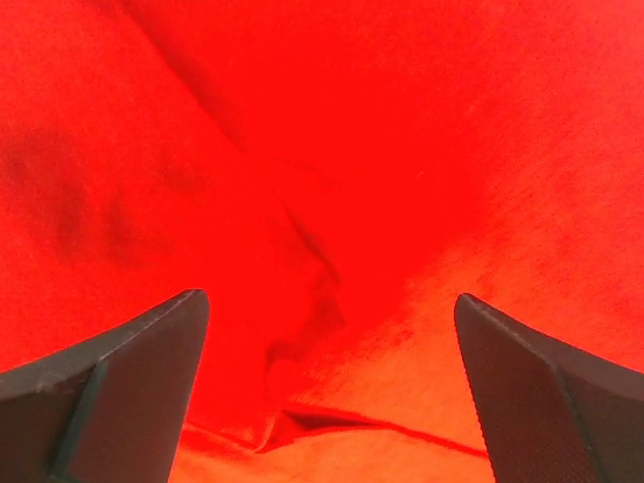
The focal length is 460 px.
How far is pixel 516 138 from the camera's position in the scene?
16.0 cm

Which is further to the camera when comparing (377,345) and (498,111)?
(377,345)

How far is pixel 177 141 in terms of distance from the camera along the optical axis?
5.88 inches

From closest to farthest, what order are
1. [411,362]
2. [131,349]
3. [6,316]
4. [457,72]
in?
[131,349], [457,72], [6,316], [411,362]

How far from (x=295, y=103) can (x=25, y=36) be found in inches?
3.13

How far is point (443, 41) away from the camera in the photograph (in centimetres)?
14.2

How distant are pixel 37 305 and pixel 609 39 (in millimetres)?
218

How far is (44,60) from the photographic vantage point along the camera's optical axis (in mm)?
135

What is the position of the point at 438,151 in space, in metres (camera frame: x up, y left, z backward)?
(0.031, -0.040, -0.159)

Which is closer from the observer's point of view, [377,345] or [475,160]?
[475,160]

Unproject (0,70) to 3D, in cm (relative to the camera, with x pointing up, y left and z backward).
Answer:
(5.0, 9.4, -13.6)

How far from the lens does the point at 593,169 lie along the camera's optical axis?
16.8cm

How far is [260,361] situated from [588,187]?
0.481 ft

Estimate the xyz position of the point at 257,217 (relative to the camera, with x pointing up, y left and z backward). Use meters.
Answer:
(0.008, 0.023, -0.163)

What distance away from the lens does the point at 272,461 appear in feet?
0.708

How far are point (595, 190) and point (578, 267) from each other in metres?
0.034

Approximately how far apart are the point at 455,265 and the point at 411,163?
0.047 m

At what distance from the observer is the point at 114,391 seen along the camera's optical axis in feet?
0.294

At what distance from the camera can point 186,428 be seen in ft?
0.656

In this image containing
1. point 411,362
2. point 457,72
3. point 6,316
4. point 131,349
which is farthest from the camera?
point 411,362

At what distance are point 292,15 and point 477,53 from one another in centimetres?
6.0

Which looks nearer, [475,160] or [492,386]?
[492,386]

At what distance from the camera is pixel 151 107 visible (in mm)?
142
